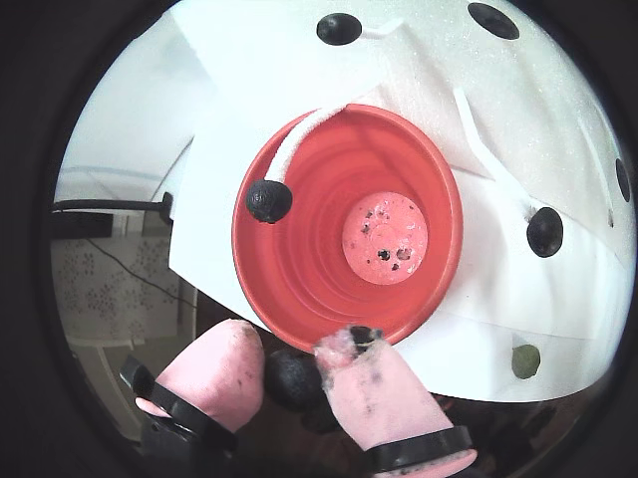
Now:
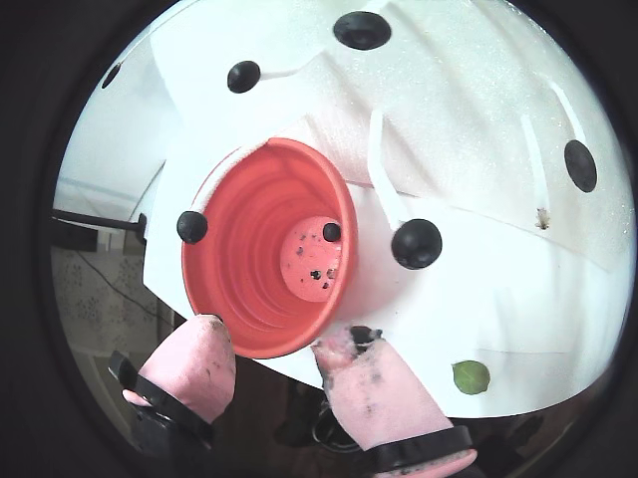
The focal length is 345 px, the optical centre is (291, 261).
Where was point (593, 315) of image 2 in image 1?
out of view
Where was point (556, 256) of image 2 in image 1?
out of view
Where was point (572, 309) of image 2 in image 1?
out of view
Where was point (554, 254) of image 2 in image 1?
out of view
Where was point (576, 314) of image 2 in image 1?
out of view
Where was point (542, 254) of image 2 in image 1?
out of view
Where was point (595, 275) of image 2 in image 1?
out of view
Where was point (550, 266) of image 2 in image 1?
out of view
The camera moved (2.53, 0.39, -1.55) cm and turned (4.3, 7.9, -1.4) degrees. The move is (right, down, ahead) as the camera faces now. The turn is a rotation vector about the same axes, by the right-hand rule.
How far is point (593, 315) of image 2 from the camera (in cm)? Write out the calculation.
Match in image 1: out of view, so can't triangulate
Depth by eye ≈ 14.2 cm
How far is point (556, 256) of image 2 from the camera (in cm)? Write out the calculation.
Match in image 1: out of view, so can't triangulate
Depth by eye ≈ 14.5 cm
